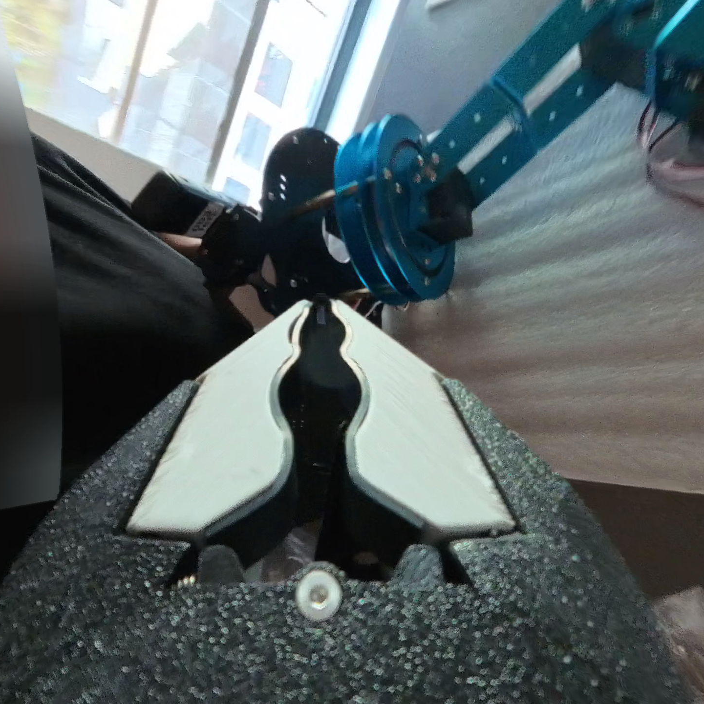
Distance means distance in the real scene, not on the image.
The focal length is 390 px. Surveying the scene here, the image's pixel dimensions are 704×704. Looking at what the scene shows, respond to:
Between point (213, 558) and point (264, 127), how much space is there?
2.154m

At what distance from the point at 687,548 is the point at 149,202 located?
0.368 meters

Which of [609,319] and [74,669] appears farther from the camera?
[609,319]

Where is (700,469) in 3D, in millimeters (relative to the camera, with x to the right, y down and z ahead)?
(161, 55, 200)

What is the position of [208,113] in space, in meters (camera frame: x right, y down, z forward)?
(-0.622, -1.015, 1.602)

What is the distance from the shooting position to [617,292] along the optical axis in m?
0.234

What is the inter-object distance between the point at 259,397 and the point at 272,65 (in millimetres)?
2184

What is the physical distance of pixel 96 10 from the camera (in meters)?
1.280

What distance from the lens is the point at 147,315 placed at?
12.04 inches

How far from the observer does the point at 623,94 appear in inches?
9.72

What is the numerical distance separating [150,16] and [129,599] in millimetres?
1968

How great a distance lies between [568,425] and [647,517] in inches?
2.15

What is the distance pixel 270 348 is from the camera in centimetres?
10.5

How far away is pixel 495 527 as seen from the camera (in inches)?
2.61

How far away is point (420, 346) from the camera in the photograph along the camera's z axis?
32.6cm

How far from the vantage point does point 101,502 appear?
0.212ft

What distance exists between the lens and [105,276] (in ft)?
0.949

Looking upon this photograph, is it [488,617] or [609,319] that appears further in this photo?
[609,319]

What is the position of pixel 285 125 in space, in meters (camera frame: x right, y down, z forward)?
(-0.350, -1.130, 1.916)

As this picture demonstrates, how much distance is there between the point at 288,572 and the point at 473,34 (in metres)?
0.531
